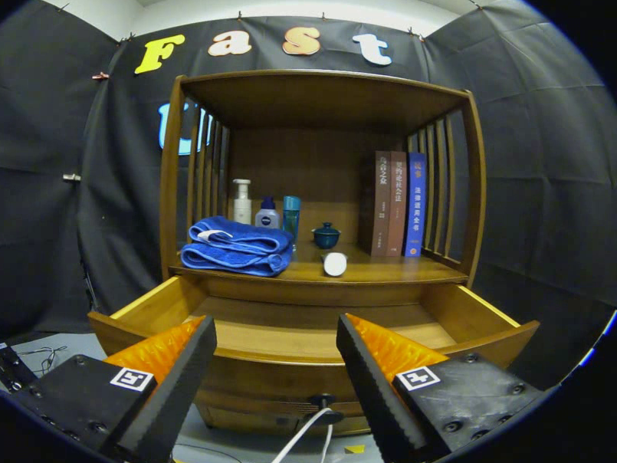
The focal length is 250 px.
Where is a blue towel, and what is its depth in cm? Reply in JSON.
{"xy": [237, 237], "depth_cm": 43.5}
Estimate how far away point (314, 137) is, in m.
0.686
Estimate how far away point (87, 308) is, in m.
1.025
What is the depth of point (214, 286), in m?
0.525
